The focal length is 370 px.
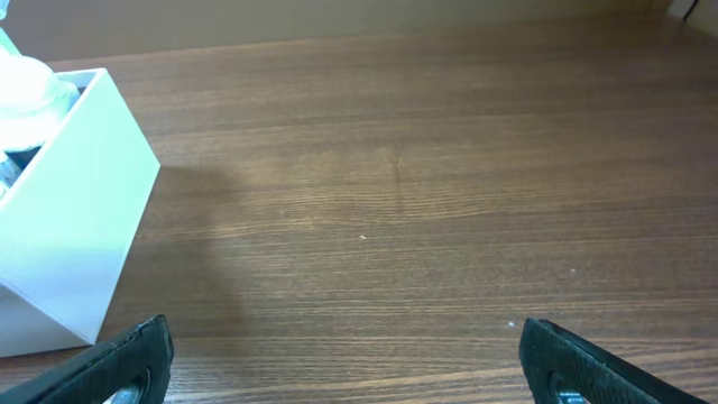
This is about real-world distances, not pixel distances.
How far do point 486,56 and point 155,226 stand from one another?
0.454 metres

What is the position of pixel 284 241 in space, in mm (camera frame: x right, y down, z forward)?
(-57, 33, 289)

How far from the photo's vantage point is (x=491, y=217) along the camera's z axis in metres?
0.298

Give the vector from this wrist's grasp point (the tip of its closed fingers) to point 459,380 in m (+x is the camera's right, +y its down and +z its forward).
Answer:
(0.061, 0.071, 0.117)

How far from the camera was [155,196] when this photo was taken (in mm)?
331

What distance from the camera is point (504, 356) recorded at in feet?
0.724

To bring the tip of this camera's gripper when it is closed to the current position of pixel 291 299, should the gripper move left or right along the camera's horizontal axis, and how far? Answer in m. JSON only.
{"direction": "left", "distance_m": 0.045}

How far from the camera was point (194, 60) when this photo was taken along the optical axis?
1.733 ft

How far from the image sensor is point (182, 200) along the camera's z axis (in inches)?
12.89

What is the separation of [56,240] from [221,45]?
0.431 meters

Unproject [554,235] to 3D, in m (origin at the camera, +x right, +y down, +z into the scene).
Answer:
(0.155, 0.027, 0.283)

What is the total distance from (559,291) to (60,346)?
329 mm

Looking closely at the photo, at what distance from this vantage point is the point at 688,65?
457 millimetres

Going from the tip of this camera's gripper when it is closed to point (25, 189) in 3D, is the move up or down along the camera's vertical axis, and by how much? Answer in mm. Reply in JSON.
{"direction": "up", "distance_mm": 41}

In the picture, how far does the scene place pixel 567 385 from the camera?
78mm

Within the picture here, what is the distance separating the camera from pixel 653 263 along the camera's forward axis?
0.261 meters

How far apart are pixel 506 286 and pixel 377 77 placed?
31.5 centimetres

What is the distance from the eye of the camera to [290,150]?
37.0cm

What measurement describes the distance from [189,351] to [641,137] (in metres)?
0.445

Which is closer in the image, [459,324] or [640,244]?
[459,324]

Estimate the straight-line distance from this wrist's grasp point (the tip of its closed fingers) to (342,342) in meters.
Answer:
0.147

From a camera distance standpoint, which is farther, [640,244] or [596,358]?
[640,244]

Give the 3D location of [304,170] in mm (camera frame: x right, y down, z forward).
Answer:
(-49, -29, 348)

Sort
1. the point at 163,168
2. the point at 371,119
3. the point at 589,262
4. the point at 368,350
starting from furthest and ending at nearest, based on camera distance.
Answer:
the point at 371,119 > the point at 163,168 > the point at 589,262 > the point at 368,350

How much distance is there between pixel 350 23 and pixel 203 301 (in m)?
0.460

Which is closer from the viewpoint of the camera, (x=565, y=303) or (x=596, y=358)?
(x=596, y=358)

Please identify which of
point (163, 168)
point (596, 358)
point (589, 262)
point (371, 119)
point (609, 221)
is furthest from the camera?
point (371, 119)
